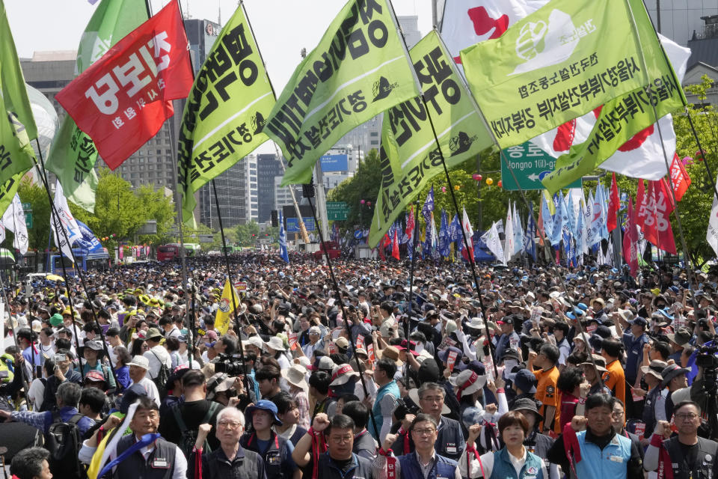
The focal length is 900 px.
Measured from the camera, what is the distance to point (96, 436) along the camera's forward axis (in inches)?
236

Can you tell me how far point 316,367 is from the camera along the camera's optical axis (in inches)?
354

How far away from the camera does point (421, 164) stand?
8289 millimetres

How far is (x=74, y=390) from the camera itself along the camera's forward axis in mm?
6855

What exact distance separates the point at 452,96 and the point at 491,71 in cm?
47

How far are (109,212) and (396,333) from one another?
6883cm

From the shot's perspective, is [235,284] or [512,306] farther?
[235,284]

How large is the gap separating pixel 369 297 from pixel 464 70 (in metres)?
11.9

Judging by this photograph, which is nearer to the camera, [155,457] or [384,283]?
[155,457]

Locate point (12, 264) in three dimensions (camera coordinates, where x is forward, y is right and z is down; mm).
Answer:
(41812, -16118, 1165)

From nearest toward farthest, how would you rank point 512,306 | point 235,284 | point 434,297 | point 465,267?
point 512,306
point 434,297
point 235,284
point 465,267

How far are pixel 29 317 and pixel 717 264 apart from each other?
76.9 feet

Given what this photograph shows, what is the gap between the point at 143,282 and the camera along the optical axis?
35.4 metres

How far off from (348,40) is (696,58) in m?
77.9

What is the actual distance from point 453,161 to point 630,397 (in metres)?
2.94

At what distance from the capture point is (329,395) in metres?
7.77

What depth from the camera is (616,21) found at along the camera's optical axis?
845 centimetres

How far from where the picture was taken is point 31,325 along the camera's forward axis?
46.1 feet

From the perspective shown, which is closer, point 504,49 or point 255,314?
point 504,49

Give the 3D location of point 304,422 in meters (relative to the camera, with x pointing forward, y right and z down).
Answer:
(7.50, -0.46, 1.53)

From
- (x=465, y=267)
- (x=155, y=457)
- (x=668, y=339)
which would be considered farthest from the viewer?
(x=465, y=267)

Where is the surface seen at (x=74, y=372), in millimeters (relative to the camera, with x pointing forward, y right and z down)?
(9367, -2964, 1383)

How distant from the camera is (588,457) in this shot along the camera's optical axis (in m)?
5.77
